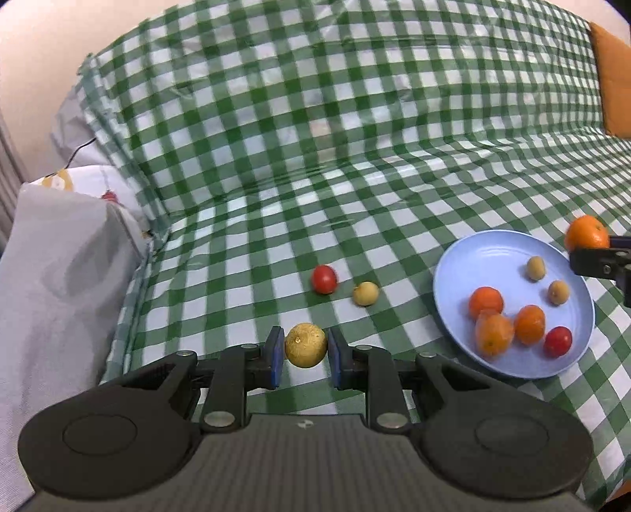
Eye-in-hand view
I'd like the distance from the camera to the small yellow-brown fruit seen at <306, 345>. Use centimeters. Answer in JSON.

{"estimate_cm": 13}

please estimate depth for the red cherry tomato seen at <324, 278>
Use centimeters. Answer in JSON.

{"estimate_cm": 33}

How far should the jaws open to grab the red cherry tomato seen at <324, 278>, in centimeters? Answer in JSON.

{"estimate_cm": 3}

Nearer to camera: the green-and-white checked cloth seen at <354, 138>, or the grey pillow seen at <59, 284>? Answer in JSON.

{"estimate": "grey pillow"}

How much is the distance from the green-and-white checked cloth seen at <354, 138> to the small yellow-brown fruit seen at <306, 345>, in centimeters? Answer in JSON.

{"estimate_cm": 48}

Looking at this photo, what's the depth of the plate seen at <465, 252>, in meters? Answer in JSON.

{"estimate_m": 0.32}

